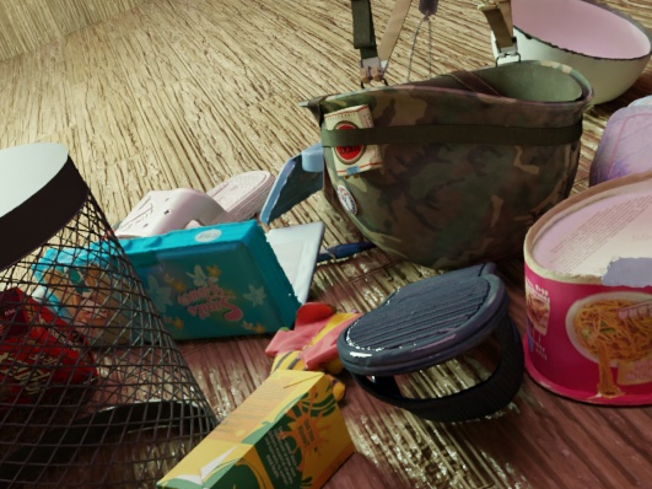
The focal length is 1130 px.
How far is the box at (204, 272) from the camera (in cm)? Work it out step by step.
Opposite edges: (111, 246), (323, 226)
Real size parallel to the image plane ~ 17.8 cm
Apparent size = sqrt((323 - 111)**2 + (246 - 226)**2) = 213 px
Depth = focal length * real size / apparent size = 1130 * 17.8 / 213 = 94.4 cm
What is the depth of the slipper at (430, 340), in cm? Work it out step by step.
Opposite edges: (345, 369), (513, 322)
Real size parallel to the image plane ~ 10.8 cm
Apparent size = sqrt((513 - 345)**2 + (369 - 322)**2) = 174 px
Depth = focal length * real size / apparent size = 1130 * 10.8 / 174 = 70.1 cm
